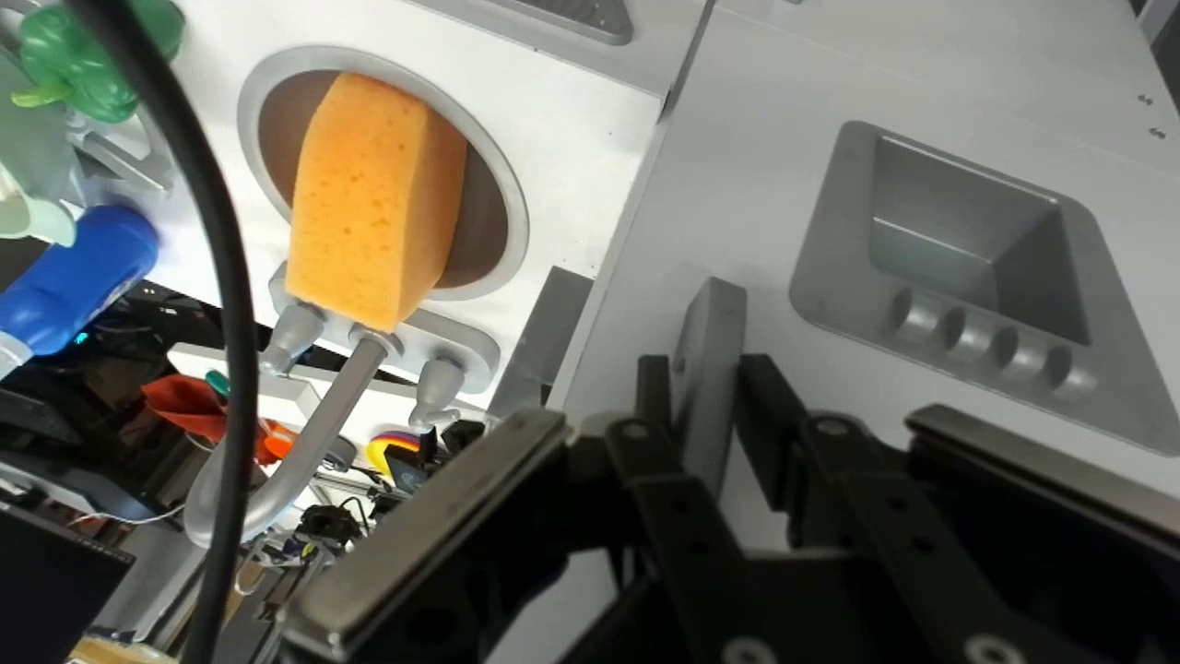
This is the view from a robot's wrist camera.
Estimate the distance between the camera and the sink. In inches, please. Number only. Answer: 13.9
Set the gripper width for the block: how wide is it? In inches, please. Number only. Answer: 3.3
